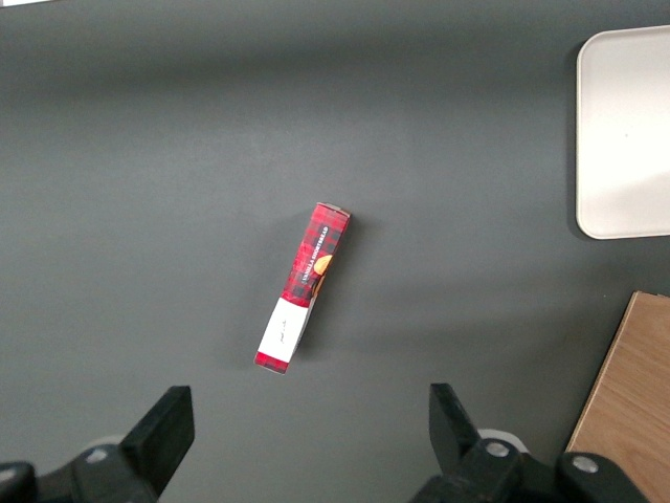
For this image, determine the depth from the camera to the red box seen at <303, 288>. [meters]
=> about 0.48 meters
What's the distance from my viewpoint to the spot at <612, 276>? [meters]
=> about 0.55 meters
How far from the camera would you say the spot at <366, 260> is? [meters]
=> about 0.55 meters
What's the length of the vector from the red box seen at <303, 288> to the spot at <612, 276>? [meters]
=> about 0.42 meters
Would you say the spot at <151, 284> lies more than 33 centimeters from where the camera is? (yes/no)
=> yes
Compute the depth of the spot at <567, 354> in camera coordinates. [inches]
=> about 22 inches
